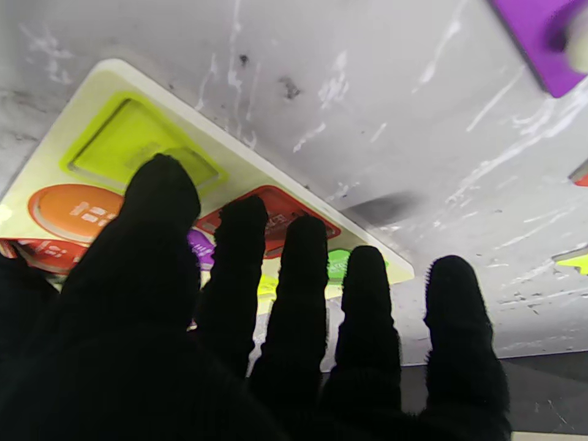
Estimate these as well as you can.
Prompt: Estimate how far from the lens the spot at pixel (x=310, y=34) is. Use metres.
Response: 0.081 m

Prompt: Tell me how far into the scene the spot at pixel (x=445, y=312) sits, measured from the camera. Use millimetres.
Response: 127 mm

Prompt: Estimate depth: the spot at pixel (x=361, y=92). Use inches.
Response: 3.8 in

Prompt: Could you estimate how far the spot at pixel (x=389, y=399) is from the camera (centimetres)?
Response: 11.2 cm

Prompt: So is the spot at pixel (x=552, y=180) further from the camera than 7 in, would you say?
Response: no

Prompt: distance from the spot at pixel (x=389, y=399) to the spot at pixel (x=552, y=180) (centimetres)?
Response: 9.9 cm

